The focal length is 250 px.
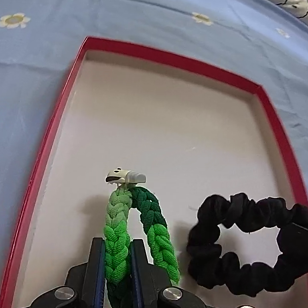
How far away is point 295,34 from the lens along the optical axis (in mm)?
649

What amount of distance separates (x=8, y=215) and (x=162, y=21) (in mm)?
352

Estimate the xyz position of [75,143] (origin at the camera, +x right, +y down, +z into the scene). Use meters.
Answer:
(-0.059, -0.009, 0.181)

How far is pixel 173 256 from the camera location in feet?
0.360

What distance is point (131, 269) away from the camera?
9.6 cm

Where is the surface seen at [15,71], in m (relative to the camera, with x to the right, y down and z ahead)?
(-0.132, -0.087, 0.209)

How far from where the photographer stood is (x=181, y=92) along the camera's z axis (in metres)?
0.257

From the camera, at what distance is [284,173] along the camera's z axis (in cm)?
22.0

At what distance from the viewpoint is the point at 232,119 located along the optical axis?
0.260 metres

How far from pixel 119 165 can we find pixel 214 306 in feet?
0.397

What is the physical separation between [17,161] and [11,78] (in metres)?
0.098

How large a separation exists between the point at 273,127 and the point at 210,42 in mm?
185

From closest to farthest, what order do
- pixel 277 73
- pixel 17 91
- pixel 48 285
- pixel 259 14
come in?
1. pixel 48 285
2. pixel 17 91
3. pixel 277 73
4. pixel 259 14

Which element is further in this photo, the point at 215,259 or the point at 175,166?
the point at 175,166

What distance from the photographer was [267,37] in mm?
486

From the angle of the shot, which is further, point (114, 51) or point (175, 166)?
point (114, 51)

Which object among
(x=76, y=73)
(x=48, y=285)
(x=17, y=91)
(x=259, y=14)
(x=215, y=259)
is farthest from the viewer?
(x=259, y=14)

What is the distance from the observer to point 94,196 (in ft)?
0.526

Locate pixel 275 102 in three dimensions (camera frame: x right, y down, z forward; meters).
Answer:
(0.176, -0.077, 0.322)

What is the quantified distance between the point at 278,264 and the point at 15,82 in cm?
25.9

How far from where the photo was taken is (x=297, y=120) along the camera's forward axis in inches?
12.58

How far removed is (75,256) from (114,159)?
0.078 metres

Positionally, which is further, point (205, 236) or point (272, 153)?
point (272, 153)
